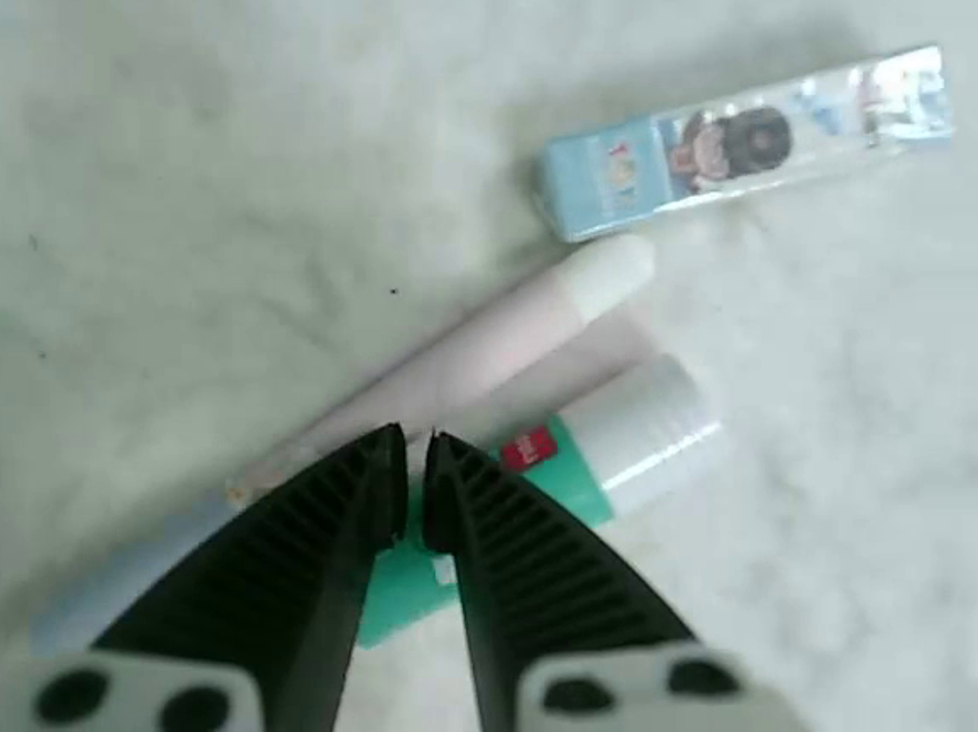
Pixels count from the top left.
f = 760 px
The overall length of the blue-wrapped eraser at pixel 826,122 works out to 0.07m.
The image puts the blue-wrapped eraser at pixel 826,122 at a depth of 0.13m.
